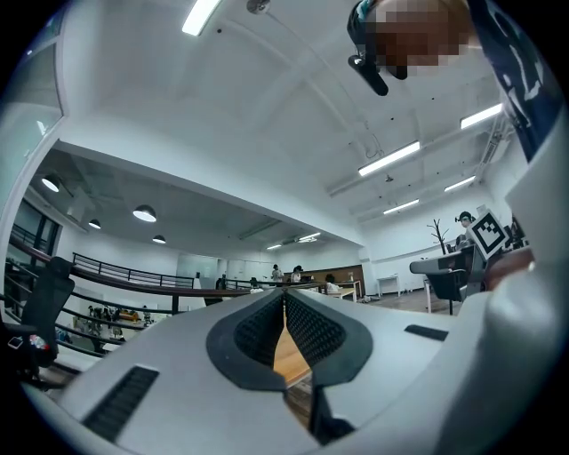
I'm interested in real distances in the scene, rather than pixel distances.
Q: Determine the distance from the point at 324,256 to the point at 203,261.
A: About 6.11 m
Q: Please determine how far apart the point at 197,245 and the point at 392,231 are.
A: About 8.52 m
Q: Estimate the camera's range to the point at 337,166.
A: About 3.19 m
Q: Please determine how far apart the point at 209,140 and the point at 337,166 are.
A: About 2.94 m
